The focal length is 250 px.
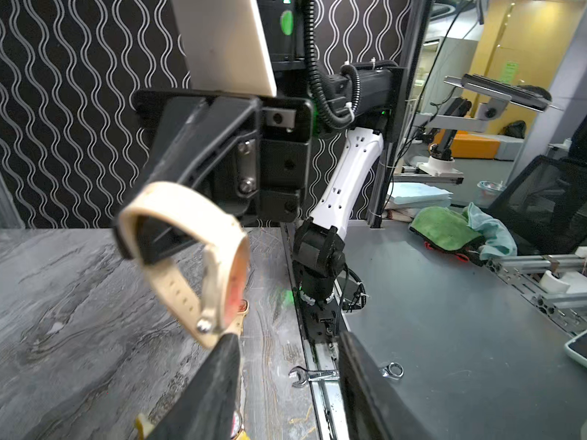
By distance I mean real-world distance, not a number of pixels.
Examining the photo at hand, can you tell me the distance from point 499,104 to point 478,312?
47.7cm

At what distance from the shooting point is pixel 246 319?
45.4 cm

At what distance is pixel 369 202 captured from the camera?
0.79m

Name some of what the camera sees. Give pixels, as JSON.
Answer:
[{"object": "watch", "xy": [180, 244]}]

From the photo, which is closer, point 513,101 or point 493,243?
point 513,101

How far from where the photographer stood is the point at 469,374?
15.82 inches

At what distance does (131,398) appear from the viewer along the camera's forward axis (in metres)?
0.33

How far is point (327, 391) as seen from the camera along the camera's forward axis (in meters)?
0.36

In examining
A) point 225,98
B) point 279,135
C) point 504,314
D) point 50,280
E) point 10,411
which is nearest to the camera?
point 225,98

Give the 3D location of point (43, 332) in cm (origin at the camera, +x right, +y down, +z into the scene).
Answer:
(-40.1, 16.8, 39.8)

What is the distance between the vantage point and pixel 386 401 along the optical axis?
0.209 feet

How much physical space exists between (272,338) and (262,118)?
0.38 meters

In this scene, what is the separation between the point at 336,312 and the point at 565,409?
1.110 feet

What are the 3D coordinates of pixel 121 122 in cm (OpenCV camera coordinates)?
(-42.8, -22.7, 59.7)

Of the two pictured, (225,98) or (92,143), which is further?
(92,143)

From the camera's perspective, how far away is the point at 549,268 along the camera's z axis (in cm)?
64.7

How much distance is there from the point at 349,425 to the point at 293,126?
0.13 m

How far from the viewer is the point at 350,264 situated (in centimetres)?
61.5
